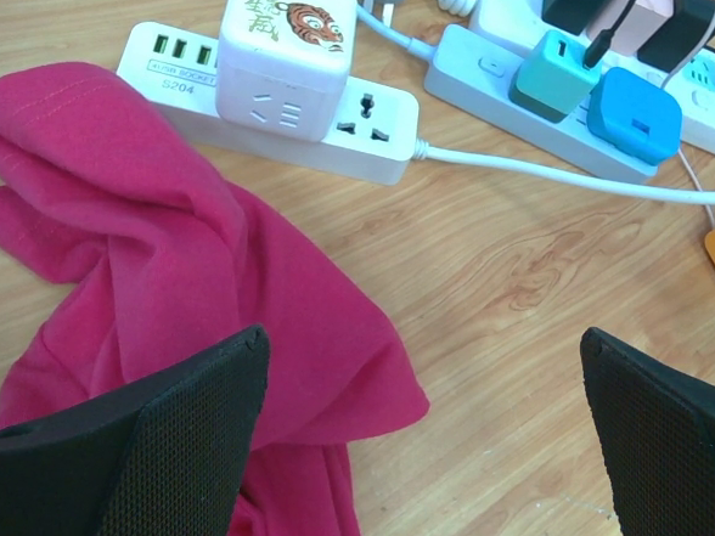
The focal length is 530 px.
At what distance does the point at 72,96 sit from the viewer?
0.23 metres

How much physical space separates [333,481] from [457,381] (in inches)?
3.82

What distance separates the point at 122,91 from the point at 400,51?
0.650ft

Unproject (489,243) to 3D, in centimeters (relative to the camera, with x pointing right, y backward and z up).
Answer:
(8.5, -32.7, 1.5)

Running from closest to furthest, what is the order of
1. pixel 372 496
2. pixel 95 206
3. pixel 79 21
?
pixel 95 206 → pixel 372 496 → pixel 79 21

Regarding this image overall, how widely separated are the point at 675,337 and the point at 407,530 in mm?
220

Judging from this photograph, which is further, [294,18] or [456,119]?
[456,119]

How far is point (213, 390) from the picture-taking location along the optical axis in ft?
0.39

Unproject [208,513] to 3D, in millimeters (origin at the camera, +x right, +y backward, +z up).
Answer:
(-31, -116, -52)

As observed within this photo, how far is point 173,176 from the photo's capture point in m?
0.21

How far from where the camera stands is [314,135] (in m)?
0.28

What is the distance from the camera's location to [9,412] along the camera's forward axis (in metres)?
0.20

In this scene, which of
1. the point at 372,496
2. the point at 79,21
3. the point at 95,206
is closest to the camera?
the point at 95,206

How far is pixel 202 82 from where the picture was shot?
28.6 cm

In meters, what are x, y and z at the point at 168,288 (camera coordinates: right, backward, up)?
(-0.063, -0.187, -0.007)

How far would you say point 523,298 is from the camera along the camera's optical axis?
0.32 metres

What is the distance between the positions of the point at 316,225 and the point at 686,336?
260 mm

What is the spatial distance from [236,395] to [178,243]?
0.277 ft

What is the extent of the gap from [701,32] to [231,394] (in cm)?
39.2

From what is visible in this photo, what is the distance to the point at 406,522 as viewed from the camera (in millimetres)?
263

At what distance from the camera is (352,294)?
0.811ft

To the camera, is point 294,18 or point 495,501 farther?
point 495,501

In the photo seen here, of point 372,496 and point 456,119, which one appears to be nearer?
point 372,496
